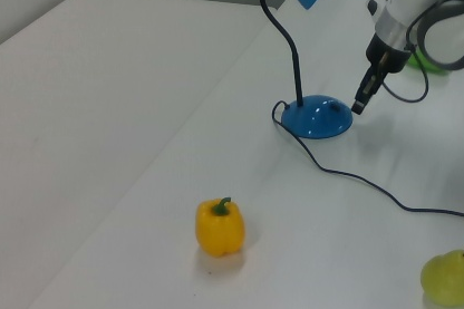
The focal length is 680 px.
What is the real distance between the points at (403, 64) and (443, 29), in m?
0.193
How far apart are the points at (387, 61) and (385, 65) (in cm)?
0.8
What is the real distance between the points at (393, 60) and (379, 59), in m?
0.023
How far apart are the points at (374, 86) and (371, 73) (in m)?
0.030
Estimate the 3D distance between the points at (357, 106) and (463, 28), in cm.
33.3
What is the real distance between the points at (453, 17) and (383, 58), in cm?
20.3
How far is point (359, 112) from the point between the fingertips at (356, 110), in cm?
1.2
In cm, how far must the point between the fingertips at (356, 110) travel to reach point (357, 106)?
2.5
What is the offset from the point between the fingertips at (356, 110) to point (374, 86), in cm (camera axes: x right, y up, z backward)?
2.5, 3.8, 8.5
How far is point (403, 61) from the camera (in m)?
1.180
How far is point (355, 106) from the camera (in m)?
1.281
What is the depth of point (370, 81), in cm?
120.3
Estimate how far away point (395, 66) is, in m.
1.182
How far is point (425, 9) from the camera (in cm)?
109.1
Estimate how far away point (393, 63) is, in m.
1.175
